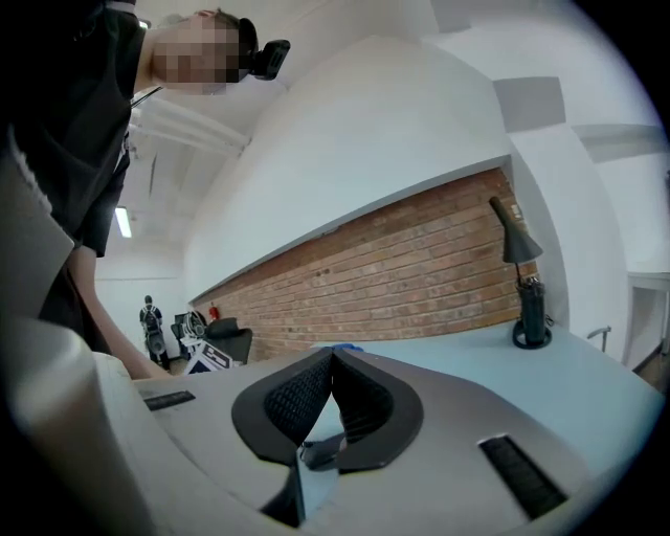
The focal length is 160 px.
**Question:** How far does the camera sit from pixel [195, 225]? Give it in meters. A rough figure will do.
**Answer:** 2.25

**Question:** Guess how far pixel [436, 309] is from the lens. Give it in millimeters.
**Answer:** 651

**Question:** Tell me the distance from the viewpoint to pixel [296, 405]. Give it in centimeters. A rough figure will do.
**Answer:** 7

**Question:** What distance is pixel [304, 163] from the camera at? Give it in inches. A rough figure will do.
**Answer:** 35

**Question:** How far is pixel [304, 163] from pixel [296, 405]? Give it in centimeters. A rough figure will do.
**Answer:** 110

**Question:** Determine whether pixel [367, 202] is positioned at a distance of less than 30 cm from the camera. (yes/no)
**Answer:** no

